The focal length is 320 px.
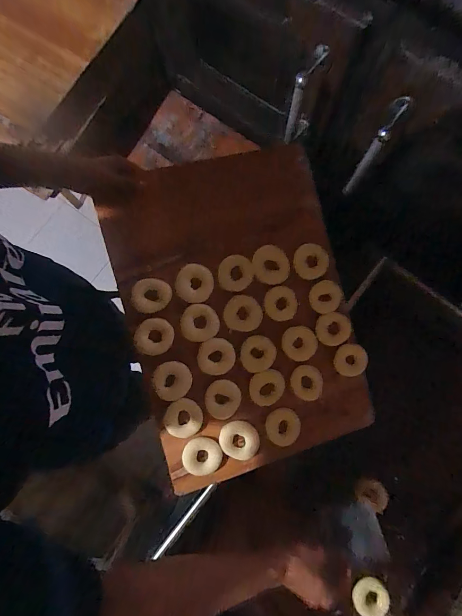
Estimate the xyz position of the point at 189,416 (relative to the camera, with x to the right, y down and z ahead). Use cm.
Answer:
(-7.8, 20.7, 61.4)

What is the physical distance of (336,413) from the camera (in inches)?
25.71

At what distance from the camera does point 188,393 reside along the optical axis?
0.617 metres

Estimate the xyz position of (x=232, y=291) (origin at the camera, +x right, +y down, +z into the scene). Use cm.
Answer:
(0.3, -3.3, 62.9)

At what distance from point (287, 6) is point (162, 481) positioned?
4.972 ft

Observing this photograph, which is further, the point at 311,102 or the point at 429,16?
the point at 311,102

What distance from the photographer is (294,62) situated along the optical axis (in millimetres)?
693

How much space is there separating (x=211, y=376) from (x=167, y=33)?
916mm

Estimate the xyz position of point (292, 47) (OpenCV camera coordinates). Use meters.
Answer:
(0.127, -0.538, 0.666)

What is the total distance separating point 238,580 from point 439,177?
840 mm

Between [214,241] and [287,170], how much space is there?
0.222 meters

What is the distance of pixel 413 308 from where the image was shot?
0.757 m

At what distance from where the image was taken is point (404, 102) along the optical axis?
590mm

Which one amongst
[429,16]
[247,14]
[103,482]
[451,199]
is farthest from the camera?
[103,482]

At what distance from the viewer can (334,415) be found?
25.67 inches

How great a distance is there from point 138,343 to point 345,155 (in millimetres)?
711

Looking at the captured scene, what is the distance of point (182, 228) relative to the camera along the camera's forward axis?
2.091 feet

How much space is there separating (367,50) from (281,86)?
0.238 m

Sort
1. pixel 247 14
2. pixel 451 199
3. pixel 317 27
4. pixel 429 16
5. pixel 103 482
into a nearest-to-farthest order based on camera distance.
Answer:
pixel 429 16
pixel 317 27
pixel 247 14
pixel 451 199
pixel 103 482

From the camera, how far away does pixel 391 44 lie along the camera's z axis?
55.5cm

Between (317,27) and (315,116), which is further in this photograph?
(315,116)

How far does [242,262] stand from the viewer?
2.085 ft

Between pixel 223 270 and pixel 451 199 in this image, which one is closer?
pixel 223 270
